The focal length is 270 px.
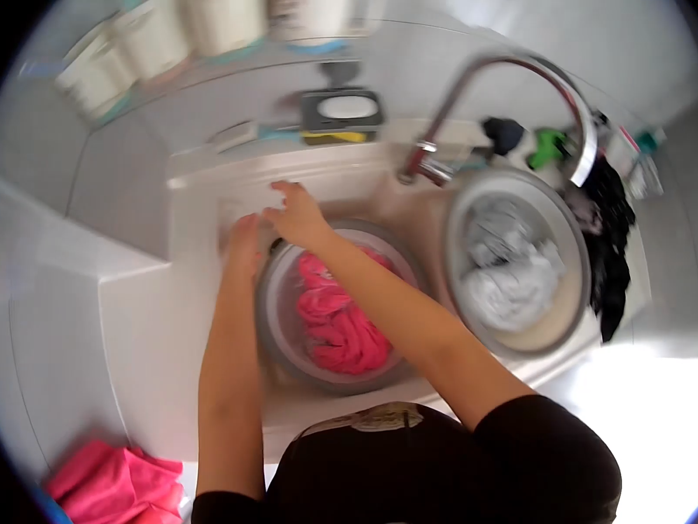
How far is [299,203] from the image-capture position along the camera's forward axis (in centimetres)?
35.6

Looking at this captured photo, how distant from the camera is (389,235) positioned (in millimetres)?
705

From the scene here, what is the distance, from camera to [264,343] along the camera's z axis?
52.0 centimetres

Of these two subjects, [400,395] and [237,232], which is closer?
[237,232]

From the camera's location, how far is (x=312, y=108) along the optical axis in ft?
1.227

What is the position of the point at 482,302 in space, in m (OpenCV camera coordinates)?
(0.235, 0.071, 0.430)

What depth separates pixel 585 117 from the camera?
159 millimetres

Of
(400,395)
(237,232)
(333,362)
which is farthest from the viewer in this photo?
(333,362)

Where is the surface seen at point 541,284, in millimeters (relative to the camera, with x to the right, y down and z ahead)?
(388, 46, 438)

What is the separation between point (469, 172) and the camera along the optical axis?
0.465m

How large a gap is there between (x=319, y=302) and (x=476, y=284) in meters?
0.336

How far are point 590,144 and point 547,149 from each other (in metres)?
0.487

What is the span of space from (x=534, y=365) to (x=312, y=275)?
55.2 centimetres

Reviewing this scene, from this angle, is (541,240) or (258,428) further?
(541,240)

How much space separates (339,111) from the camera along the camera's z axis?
0.378 m

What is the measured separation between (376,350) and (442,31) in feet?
2.129

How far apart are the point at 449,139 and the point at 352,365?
514mm

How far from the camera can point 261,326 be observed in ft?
1.749

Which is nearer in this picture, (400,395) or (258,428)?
(258,428)

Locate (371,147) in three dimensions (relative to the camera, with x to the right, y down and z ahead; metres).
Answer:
(0.043, -0.226, 0.493)

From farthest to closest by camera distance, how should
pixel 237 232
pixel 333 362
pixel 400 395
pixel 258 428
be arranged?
pixel 333 362 → pixel 400 395 → pixel 237 232 → pixel 258 428

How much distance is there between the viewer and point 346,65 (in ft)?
1.071

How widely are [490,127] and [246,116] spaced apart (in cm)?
53.5
